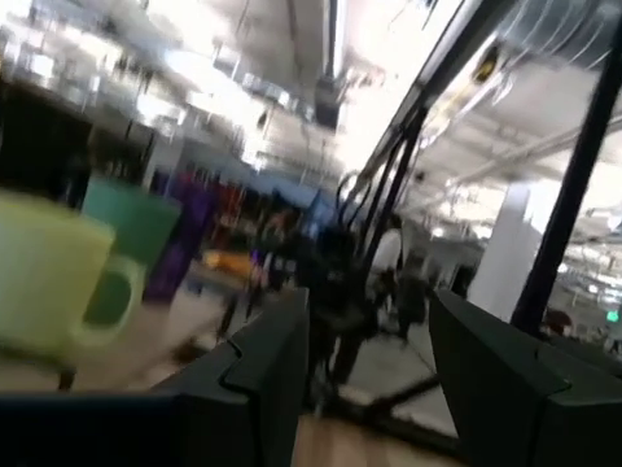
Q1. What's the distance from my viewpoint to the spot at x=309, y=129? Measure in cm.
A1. The spot at x=309, y=129 sits about 495.7 centimetres away.

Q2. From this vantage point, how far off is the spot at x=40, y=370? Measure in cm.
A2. The depth is 27.5 centimetres.

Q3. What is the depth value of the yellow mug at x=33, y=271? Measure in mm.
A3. Roughly 270 millimetres.

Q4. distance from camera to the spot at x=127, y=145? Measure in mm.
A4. 4923 millimetres, roughly.

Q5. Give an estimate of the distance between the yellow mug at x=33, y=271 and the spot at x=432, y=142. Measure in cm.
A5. Looks like 459.0 centimetres.

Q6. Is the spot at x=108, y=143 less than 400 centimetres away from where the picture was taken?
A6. no

